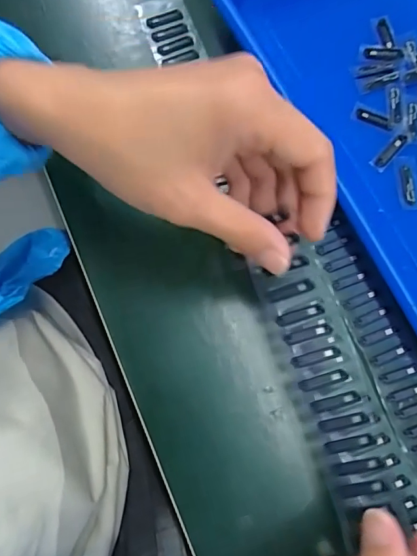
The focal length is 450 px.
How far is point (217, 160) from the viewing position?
0.664ft

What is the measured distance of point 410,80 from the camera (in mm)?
324

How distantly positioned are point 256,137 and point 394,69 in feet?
0.64

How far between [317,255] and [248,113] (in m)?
0.14

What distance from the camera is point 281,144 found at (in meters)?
0.20

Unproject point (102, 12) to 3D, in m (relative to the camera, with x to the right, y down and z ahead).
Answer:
(-0.081, -0.203, 0.358)

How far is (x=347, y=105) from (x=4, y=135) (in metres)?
0.23

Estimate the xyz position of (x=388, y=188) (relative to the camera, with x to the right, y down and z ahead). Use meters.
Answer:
(0.123, -0.060, 0.305)

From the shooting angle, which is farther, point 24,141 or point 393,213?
point 393,213

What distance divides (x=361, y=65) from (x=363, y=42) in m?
0.02

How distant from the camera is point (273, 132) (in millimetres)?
192

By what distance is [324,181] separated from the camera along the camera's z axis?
0.688ft

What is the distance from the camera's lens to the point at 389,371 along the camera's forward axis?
0.921 feet

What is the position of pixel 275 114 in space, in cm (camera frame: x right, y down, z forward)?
(2.8, -6.7, 18.8)

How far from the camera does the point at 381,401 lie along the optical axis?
0.906 feet

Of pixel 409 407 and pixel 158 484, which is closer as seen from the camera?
pixel 409 407

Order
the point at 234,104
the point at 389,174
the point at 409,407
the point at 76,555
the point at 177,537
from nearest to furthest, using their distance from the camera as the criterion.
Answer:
the point at 234,104
the point at 409,407
the point at 389,174
the point at 76,555
the point at 177,537

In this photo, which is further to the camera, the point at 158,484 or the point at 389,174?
the point at 158,484

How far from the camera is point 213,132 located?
191mm

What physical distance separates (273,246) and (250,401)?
110 mm

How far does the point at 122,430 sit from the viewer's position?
47.0 cm

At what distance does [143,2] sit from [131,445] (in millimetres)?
413

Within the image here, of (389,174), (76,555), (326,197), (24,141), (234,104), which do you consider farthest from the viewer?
(76,555)
